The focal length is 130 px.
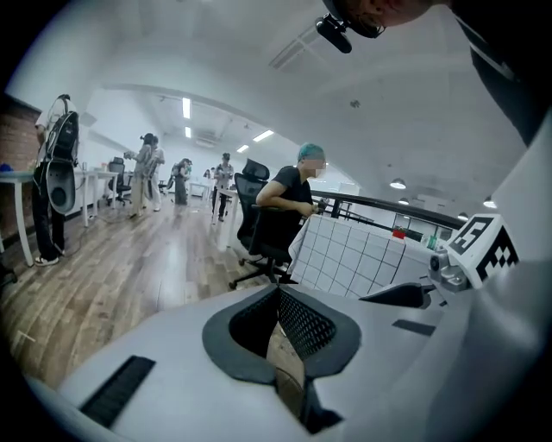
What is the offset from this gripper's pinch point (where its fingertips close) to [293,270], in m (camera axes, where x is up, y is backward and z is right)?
(-0.179, -0.477, 0.071)

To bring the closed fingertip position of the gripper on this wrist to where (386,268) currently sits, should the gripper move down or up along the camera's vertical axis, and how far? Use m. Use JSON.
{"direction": "down", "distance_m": 0.089}

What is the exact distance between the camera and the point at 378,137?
2877mm

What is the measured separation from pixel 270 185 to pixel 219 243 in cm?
135.3

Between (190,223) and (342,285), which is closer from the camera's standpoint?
(342,285)

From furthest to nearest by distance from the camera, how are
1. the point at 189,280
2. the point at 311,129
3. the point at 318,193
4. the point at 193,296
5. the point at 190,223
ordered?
the point at 311,129
the point at 190,223
the point at 318,193
the point at 189,280
the point at 193,296

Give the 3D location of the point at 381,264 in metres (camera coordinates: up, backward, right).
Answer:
(-0.132, -0.323, 0.318)

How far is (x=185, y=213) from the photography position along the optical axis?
9.074 feet

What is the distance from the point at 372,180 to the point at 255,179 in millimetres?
5720

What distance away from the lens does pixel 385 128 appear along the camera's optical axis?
243.2cm

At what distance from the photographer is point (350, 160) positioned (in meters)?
3.612

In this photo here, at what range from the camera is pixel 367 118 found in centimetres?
243.2

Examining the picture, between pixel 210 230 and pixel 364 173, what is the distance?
5.325 m

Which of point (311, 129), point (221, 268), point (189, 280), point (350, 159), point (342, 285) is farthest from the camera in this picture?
point (350, 159)

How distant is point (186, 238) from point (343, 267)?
6.233 feet

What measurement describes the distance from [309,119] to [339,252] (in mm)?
3172

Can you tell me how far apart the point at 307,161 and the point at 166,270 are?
4.847 ft

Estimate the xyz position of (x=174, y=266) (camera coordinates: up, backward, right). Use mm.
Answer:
(-418, -991, -942)

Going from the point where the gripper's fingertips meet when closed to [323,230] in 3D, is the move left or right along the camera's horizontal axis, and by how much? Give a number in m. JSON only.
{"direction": "right", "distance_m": 0.182}

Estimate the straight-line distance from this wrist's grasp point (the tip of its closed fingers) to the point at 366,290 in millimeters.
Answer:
405

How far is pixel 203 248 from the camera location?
4.852 ft

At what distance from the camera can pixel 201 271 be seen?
1060 millimetres

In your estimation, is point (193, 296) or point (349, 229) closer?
point (349, 229)

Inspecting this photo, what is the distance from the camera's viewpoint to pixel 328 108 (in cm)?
242.5

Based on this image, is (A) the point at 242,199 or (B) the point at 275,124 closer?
(A) the point at 242,199

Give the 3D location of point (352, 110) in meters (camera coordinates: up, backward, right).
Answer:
(2.763, -2.412, 1.891)

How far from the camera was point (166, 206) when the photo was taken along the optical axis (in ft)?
9.538
